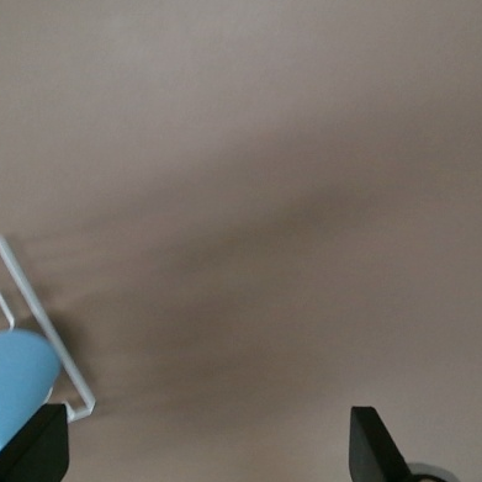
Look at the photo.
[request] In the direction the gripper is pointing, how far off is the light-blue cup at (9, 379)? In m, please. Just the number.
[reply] 0.27
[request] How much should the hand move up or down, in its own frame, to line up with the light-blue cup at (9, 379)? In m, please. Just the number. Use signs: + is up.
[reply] -0.10
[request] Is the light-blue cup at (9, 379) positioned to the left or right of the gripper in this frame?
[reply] left
